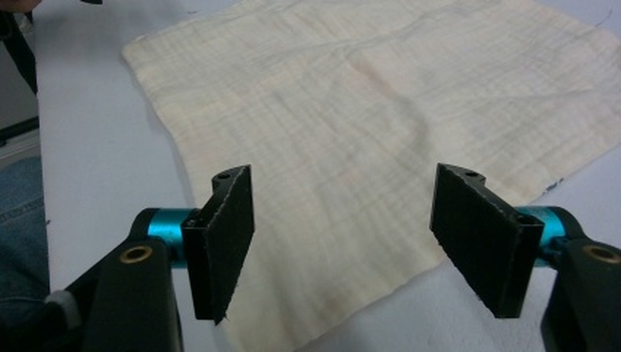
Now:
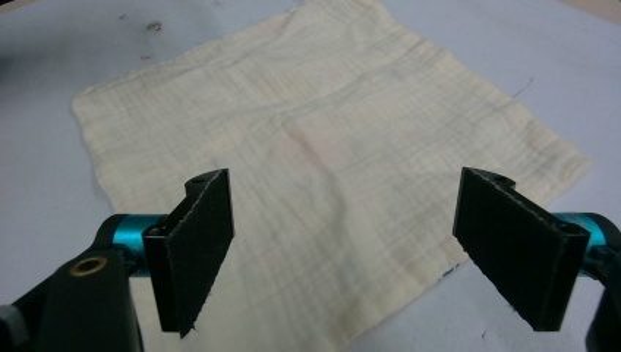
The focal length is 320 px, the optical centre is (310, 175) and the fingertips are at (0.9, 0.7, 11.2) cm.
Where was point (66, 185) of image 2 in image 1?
[122, 120]
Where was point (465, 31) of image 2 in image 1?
out of view
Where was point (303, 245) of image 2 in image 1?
[384, 165]
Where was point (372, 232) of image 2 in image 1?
[460, 149]
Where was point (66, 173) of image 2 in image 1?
[122, 110]
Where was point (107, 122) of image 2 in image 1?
[160, 65]
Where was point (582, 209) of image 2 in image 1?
out of view
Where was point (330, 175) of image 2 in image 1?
[404, 100]
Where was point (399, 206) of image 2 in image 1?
[483, 127]
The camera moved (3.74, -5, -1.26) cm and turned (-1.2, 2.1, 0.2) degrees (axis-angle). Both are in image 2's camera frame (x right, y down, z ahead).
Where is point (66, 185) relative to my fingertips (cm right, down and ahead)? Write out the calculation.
Same point in image 1: (122, 120)
Lens distortion: small
Corrected for the turn = (122, 120) rotated by (1.2, -2.1, -0.2) degrees = (105, 112)
Shift in y = 112 − 185 = -73 px
Pixels from centre = 112 − 175 = -63 px
Depth = (focal length × move down − pixels from centre × move ahead) / shift = (320 × (-5) − (-63) × (-1.26)) / (-73) = (-1600 − 79.38) / (-73) = -1679.38 / (-73) = 23.0 cm
Right of the camera ≈ -17.7 cm
Down from the camera ≈ 0.7 cm
Offset = (right, down, depth) − fingertips = (-17.7, 0.7, 23.0) − (0.9, 0.7, 11.2) = (-18.6, 0.0, 11.8) cm
Between the fingers? no
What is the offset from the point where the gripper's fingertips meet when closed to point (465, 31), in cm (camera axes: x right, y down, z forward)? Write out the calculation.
Same point in image 1: out of view, so can't triangulate
Estimated depth ≈ 28.7 cm
Right of the camera ≈ 14.1 cm
Down from the camera ≈ -13.1 cm
Offset = (right, down, depth) − fingertips = (14.1, -13.1, 28.7) − (0.9, 0.7, 11.2) = (13.2, -13.8, 17.5) cm
Between the fingers? no
